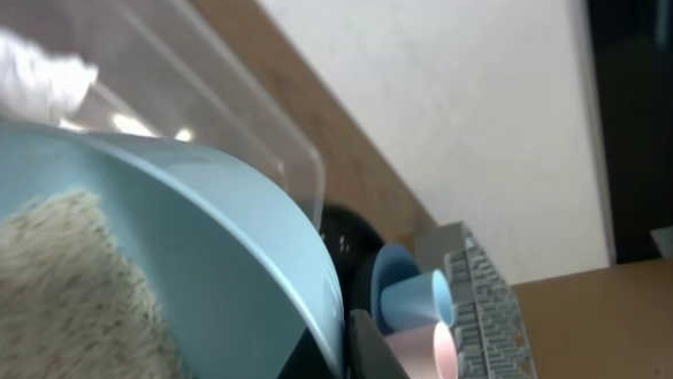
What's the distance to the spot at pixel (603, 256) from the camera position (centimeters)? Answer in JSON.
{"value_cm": 103.1}
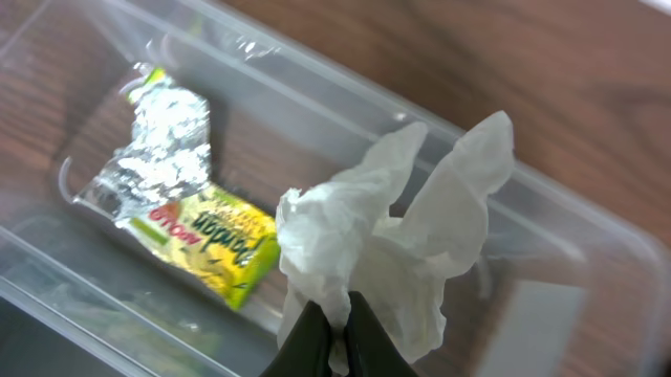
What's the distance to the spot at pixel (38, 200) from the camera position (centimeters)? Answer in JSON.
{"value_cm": 22.0}
